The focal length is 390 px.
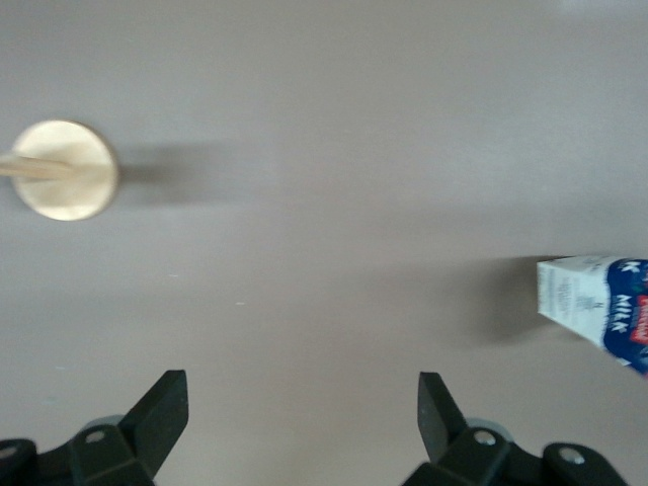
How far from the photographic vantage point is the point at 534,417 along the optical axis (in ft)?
1.826

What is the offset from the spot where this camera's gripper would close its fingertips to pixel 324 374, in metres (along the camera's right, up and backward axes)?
(0.007, -0.113, -0.378)

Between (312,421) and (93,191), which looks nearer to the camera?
(93,191)

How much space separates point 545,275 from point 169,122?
1.724 ft

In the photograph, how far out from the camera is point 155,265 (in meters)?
0.518

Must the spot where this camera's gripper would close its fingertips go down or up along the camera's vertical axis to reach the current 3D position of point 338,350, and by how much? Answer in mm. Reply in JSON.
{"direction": "down", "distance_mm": 79}

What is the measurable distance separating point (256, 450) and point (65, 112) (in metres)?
0.519

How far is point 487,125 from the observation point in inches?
19.54

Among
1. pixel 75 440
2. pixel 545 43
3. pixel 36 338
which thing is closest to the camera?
pixel 75 440

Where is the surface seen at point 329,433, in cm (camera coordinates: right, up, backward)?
(0.3, -26.6, -55.7)

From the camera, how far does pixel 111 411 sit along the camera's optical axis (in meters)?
0.549

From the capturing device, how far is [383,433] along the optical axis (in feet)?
1.829

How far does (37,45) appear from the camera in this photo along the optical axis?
0.477m

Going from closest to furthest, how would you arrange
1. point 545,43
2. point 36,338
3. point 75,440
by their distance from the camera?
point 75,440 < point 545,43 < point 36,338

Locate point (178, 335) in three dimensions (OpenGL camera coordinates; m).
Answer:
(-0.202, -0.120, -0.533)

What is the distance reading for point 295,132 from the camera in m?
0.495

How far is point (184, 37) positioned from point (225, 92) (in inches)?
3.16

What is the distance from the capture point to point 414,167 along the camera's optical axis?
1.650 ft

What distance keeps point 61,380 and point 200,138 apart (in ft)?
1.273

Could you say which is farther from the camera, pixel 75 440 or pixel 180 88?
pixel 180 88

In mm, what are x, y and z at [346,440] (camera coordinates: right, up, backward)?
(28, -277, -559)

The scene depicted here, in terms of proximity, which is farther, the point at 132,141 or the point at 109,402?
the point at 109,402

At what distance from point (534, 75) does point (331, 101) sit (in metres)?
0.256

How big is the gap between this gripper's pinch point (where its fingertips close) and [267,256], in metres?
0.363

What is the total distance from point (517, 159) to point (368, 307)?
0.896ft

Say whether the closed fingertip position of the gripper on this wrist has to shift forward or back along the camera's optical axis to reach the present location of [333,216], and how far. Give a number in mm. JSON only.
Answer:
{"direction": "forward", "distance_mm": 346}

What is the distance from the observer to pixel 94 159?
49.0 centimetres
